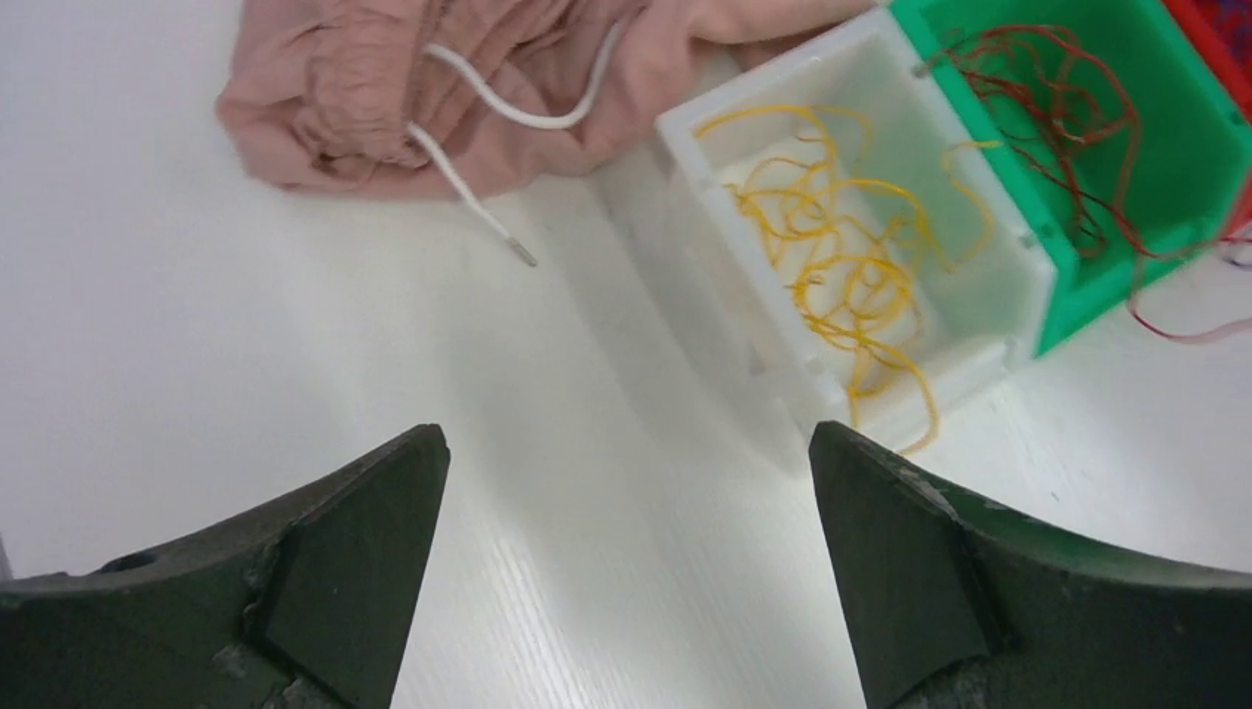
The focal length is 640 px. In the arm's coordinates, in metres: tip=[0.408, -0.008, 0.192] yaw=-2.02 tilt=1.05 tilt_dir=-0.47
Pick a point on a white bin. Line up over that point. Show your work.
White bin: pixel (718, 222)
Spot straight below the gripper: (615, 452)
Offset right in the picture ~ 0.041 m
Offset up in the picture ~ 0.092 m
Picture right, in the arm's axes = (cos(yaw), sin(yaw)) = (cos(-2.02), sin(-2.02)) = (-0.434, -0.901)
Picture up, in the arm's axes = (-sin(yaw), cos(yaw)) = (0.901, -0.434)
Move = offset right * picture right + offset up * picture up = 0.041 * (-0.434, -0.901) + 0.092 * (0.901, -0.434) = (0.065, -0.077) m
Goal = tip + move = (0.408, -0.008) + (0.065, -0.077) = (0.473, -0.085) m
Length of the move = sqrt(0.065**2 + (-0.077)**2) = 0.101 m
Lined up before moving (within 0.02 m)? 0.101 >= 0.02, so no
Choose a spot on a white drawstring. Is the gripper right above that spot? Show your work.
White drawstring: pixel (544, 121)
Spot straight below the gripper: (615, 452)
Offset right in the picture ~ -0.034 m
Offset up in the picture ~ 0.148 m
Picture right, in the arm's axes = (cos(yaw), sin(yaw)) = (cos(-2.02), sin(-2.02)) = (-0.434, -0.901)
Picture up, in the arm's axes = (-sin(yaw), cos(yaw)) = (0.901, -0.434)
Move = offset right * picture right + offset up * picture up = -0.034 * (-0.434, -0.901) + 0.148 * (0.901, -0.434) = (0.148, -0.034) m
Goal = tip + move = (0.408, -0.008) + (0.148, -0.034) = (0.556, -0.042) m
Length of the move = sqrt(0.148**2 + (-0.034)**2) = 0.152 m
Lined up (within 0.02 m)? 0.152 >= 0.02, so no
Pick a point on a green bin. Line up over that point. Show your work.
Green bin: pixel (1124, 276)
Spot straight below the gripper: (615, 452)
Offset right in the picture ~ 0.249 m
Offset up in the picture ~ 0.084 m
Picture right, in the arm's axes = (cos(yaw), sin(yaw)) = (cos(-2.02), sin(-2.02)) = (-0.434, -0.901)
Picture up, in the arm's axes = (-sin(yaw), cos(yaw)) = (0.901, -0.434)
Move = offset right * picture right + offset up * picture up = 0.249 * (-0.434, -0.901) + 0.084 * (0.901, -0.434) = (-0.032, -0.261) m
Goal = tip + move = (0.408, -0.008) + (-0.032, -0.261) = (0.376, -0.269) m
Length of the move = sqrt((-0.032)**2 + (-0.261)**2) = 0.263 m
Lined up before moving (within 0.02 m)? 0.263 >= 0.02, so no
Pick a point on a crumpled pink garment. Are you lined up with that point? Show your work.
Crumpled pink garment: pixel (369, 89)
Spot straight below the gripper: (615, 452)
Offset right in the picture ~ -0.106 m
Offset up in the picture ~ 0.150 m
Picture right, in the arm's axes = (cos(yaw), sin(yaw)) = (cos(-2.02), sin(-2.02)) = (-0.434, -0.901)
Picture up, in the arm's axes = (-sin(yaw), cos(yaw)) = (0.901, -0.434)
Move = offset right * picture right + offset up * picture up = -0.106 * (-0.434, -0.901) + 0.150 * (0.901, -0.434) = (0.181, 0.030) m
Goal = tip + move = (0.408, -0.008) + (0.181, 0.030) = (0.589, 0.022) m
Length of the move = sqrt(0.181**2 + 0.030**2) = 0.183 m
Lined up (within 0.02 m)? 0.183 >= 0.02, so no
